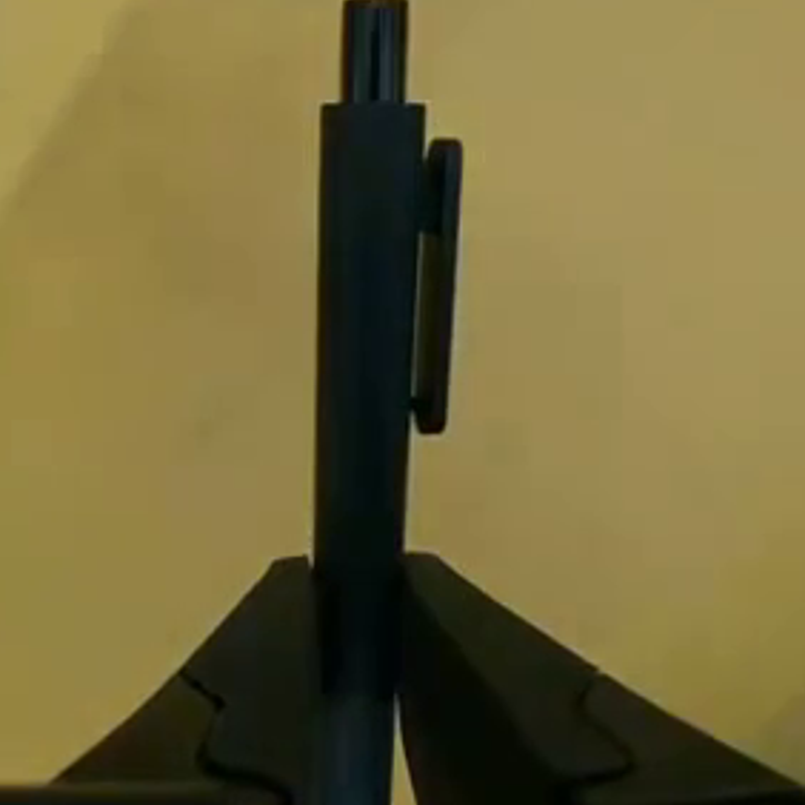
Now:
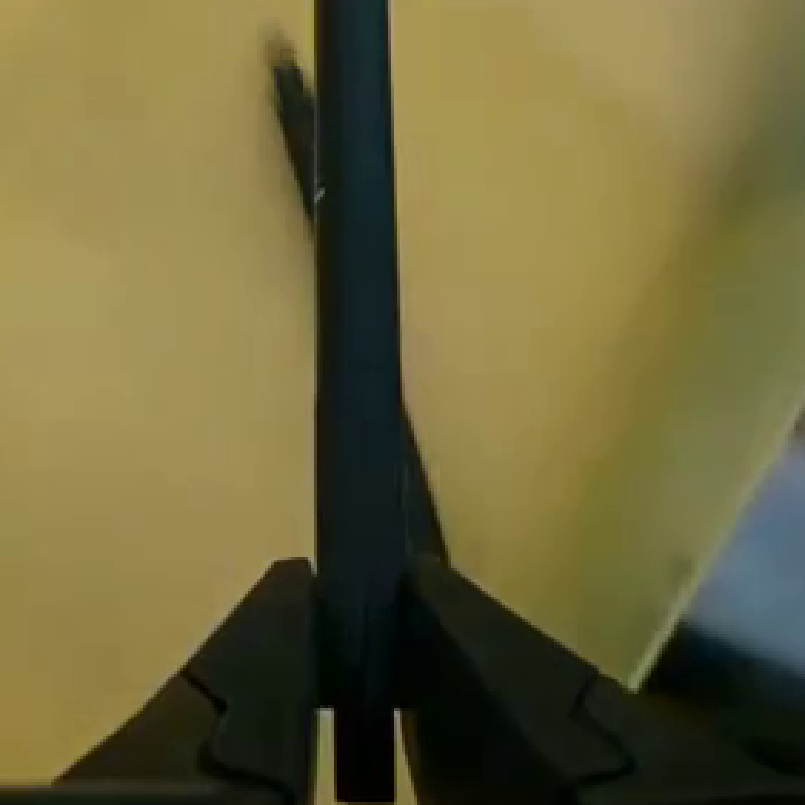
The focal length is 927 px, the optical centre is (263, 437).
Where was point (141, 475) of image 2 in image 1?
hidden
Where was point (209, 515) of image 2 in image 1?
hidden
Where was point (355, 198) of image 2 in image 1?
moved
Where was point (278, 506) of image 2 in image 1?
hidden
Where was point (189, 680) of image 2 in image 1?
on the gripper
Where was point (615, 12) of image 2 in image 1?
out of view
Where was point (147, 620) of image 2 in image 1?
out of view
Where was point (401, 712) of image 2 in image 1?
on the gripper
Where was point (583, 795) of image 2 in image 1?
on the gripper
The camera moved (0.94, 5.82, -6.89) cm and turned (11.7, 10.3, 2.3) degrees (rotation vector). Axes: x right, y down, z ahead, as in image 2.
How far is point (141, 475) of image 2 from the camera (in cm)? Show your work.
Same point in image 1: hidden, so can't triangulate
Depth by eye ~ 21.9 cm
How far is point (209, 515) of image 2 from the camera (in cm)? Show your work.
Same point in image 1: hidden, so can't triangulate
Depth by eye ~ 22.4 cm
